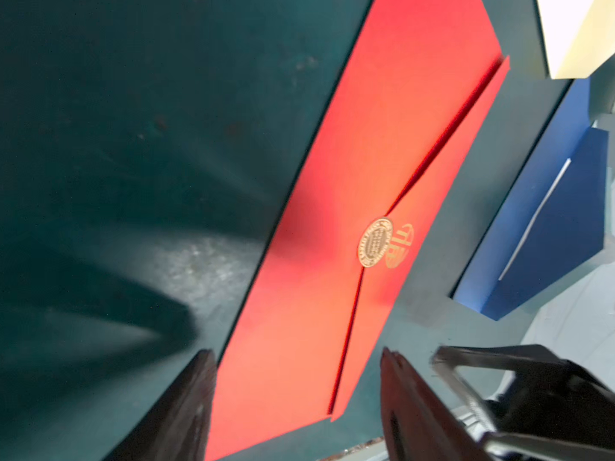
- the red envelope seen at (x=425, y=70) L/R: right
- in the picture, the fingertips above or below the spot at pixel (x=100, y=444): above
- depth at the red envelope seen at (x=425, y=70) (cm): 12.2
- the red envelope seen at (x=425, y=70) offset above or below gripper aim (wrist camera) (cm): 8.1 up
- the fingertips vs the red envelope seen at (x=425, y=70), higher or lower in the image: lower
